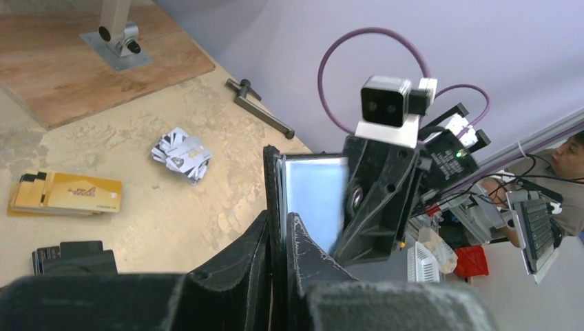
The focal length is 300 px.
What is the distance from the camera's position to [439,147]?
1.009 ft

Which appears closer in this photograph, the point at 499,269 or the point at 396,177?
the point at 396,177

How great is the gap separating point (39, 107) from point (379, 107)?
1.722 feet

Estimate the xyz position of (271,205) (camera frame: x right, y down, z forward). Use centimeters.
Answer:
(-0.9, 1.4, 10.9)

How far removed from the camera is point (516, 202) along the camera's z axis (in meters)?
0.636

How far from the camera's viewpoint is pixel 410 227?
1.005 m

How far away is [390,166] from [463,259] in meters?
3.056

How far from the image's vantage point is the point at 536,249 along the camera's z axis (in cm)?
62.1

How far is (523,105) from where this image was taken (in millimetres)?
681

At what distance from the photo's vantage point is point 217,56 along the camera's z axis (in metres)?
0.864

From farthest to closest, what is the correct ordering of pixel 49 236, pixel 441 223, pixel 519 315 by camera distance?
pixel 519 315 > pixel 441 223 > pixel 49 236

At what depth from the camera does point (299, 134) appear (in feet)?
3.030

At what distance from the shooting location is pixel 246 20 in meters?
0.783

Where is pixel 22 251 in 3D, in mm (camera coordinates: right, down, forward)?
(-353, 107, 378)

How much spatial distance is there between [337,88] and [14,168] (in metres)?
0.680

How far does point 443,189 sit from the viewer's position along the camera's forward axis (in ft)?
1.027

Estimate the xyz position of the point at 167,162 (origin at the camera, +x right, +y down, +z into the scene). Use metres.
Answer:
(-0.236, -0.010, 0.540)

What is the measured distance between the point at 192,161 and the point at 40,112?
0.799ft

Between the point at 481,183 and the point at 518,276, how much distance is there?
235.8 cm

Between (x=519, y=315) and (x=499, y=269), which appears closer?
(x=519, y=315)

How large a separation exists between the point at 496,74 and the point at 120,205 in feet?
2.661

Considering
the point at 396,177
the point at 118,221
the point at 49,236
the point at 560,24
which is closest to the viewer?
the point at 396,177

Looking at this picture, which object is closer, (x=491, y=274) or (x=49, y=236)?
(x=49, y=236)
